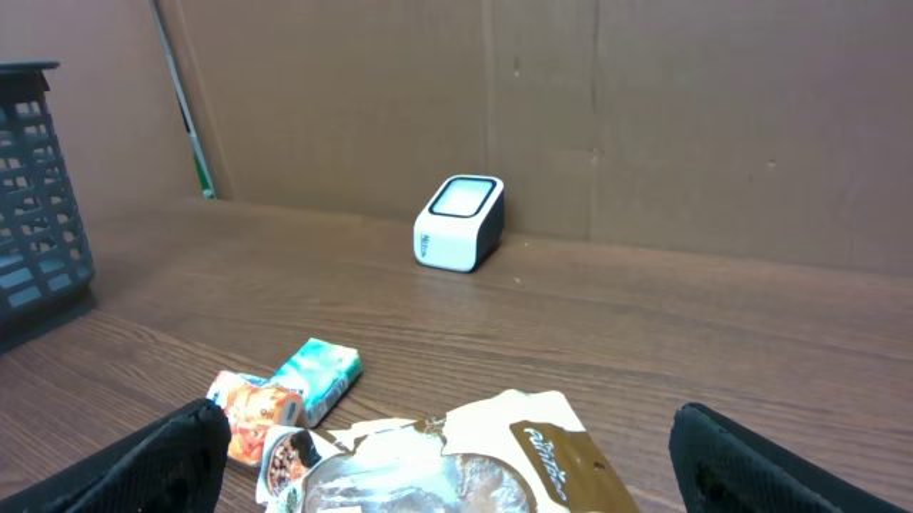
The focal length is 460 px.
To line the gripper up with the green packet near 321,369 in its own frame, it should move 11 cm left and 17 cm down.
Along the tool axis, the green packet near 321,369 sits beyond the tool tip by 23 cm.
